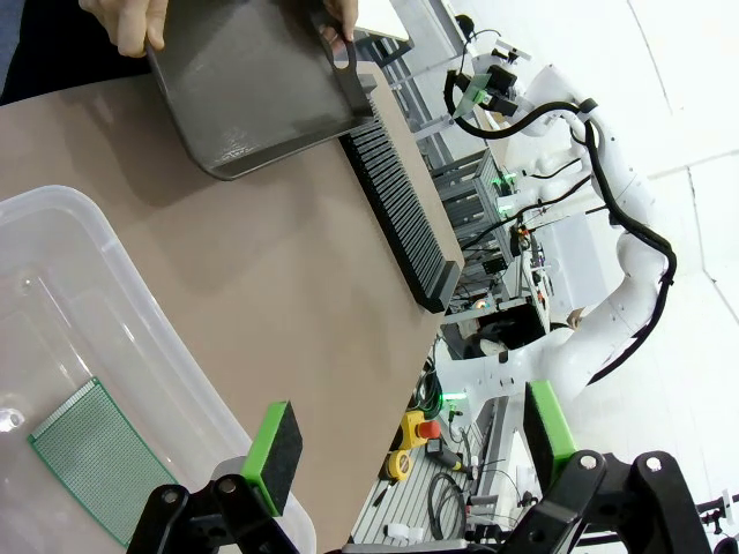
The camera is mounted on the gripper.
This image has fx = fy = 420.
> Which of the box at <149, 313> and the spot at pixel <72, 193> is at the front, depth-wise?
the spot at pixel <72, 193>
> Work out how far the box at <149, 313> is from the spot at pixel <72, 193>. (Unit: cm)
around 8.8 centimeters
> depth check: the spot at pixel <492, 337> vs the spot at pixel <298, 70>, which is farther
the spot at pixel <492, 337>
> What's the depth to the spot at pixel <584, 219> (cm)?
around 251.1 centimeters
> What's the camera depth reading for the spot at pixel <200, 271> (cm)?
around 39.7 centimeters
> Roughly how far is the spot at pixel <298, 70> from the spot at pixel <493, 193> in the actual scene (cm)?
around 226.2 centimeters
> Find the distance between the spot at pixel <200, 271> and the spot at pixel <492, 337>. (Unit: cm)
around 308.4 centimeters
